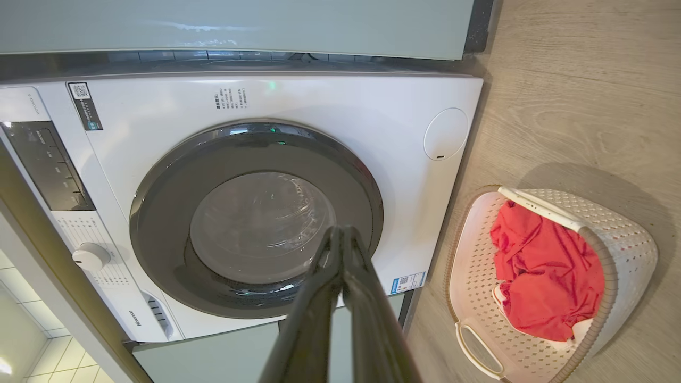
The white handle near (521,197) and the white knob near (91,257) are 0.70 m apart.
Of the white handle near (521,197) and the laundry basket, the one farther from the camera is the laundry basket.
In reality, the white knob is 0.05 m wide.
